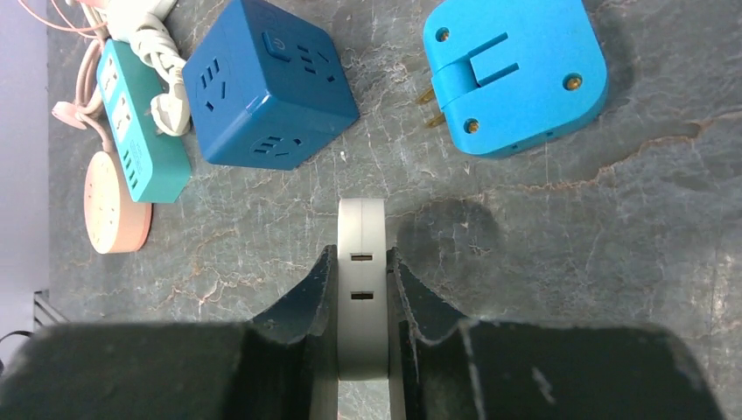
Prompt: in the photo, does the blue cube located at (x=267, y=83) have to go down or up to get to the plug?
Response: down

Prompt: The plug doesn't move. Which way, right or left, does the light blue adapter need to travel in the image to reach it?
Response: left

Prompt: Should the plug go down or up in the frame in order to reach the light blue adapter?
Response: up

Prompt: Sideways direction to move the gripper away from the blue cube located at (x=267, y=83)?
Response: right

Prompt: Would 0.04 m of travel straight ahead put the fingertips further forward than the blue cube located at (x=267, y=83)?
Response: No

